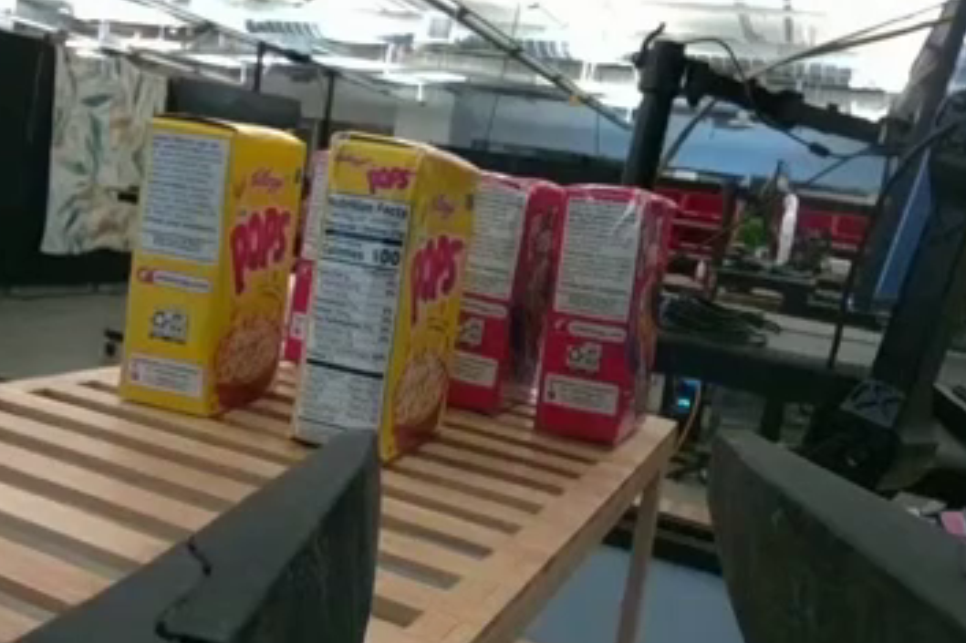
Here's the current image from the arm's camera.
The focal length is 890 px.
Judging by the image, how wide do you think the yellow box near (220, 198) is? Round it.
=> 7 cm
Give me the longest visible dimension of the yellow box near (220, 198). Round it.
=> 12 cm
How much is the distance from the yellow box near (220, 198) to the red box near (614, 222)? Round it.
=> 18 cm
